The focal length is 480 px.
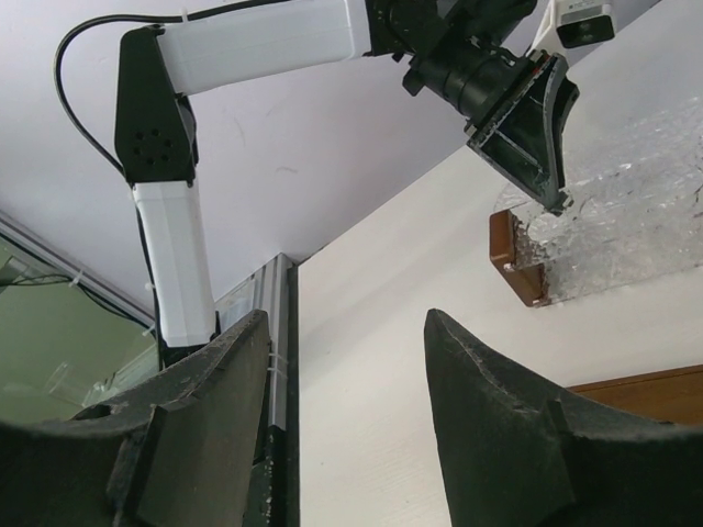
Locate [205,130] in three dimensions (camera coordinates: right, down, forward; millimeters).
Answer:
(-224, -205, 728)

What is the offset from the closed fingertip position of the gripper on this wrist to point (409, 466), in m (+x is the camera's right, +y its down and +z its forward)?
(0.053, 0.163, 0.270)

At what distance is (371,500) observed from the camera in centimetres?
42.3

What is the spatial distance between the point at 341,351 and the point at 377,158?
34.6 cm

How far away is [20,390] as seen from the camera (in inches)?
38.61

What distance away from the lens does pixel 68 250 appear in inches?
32.38

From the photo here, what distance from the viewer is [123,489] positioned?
5.4 cm

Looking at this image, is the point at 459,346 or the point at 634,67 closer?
the point at 459,346

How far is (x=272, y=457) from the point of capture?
0.540 m

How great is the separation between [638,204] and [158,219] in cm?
44.8

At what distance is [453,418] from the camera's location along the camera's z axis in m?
0.111

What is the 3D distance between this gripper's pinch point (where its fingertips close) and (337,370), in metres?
0.432

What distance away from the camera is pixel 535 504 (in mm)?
64

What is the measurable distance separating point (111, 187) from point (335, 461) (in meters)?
0.567

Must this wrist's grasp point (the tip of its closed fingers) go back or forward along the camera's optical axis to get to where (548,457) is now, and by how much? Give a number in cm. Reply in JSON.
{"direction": "back", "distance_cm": 9.0}

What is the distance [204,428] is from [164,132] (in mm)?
370

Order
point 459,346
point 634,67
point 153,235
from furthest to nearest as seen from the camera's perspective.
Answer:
point 634,67
point 153,235
point 459,346

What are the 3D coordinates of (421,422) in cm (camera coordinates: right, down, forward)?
(6.5, 14.8, 44.2)

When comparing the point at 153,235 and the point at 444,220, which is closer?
the point at 153,235

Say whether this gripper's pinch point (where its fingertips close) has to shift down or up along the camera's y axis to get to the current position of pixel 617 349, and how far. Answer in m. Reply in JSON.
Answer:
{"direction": "down", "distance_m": 0.050}

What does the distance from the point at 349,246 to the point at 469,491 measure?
644 mm

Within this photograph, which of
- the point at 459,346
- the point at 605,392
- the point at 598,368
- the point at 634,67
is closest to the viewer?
the point at 459,346

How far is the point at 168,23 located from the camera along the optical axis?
1.322 ft

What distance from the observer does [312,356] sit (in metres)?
0.620

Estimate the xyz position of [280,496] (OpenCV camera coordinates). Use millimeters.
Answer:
(-75, 247, 498)

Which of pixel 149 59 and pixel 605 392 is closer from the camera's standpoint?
pixel 605 392

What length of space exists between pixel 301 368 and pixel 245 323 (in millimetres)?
510
